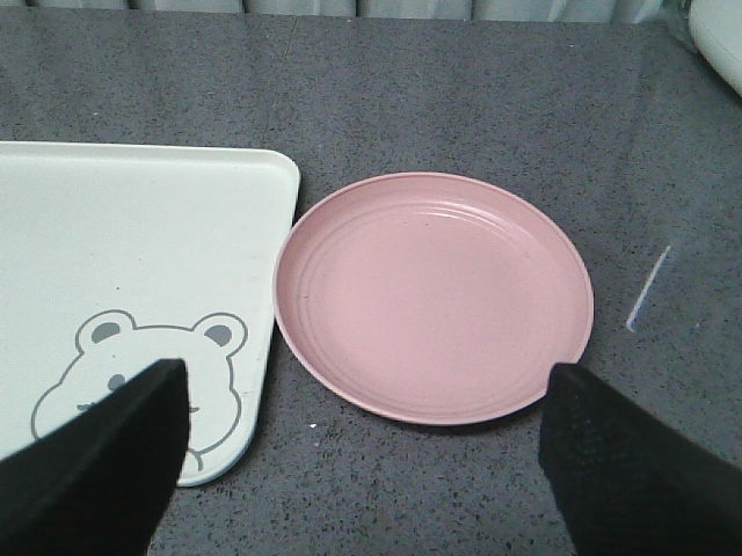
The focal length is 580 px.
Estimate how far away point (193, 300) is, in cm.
37.8
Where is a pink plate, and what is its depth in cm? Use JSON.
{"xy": [431, 292], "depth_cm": 38.3}
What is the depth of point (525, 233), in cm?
40.3
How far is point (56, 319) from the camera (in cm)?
36.9
